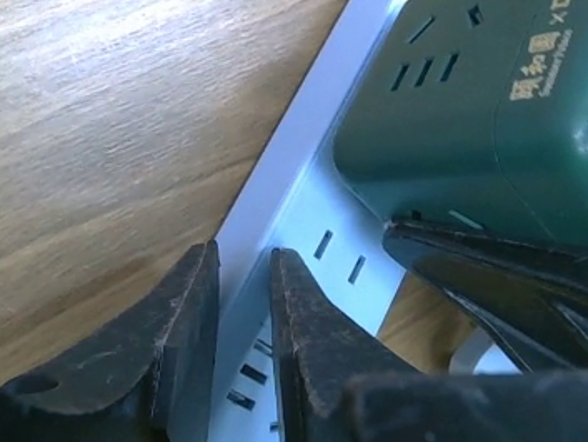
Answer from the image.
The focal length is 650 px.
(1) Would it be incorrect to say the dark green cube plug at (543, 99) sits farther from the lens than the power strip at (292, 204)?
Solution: yes
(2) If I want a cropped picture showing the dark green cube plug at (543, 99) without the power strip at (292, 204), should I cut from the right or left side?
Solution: left
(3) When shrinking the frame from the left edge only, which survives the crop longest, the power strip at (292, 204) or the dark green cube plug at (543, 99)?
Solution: the dark green cube plug
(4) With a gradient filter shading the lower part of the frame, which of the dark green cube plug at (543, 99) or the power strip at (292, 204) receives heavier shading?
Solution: the power strip
